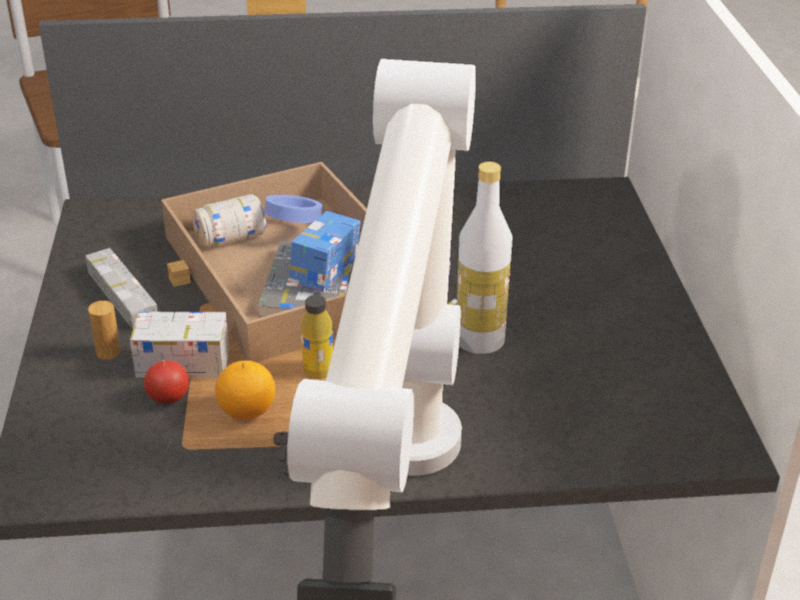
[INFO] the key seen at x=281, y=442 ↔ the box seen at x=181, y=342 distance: 0.2 m
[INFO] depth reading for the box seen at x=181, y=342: 1.7 m
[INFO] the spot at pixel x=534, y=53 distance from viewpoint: 2.2 m
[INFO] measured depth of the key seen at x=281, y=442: 1.6 m
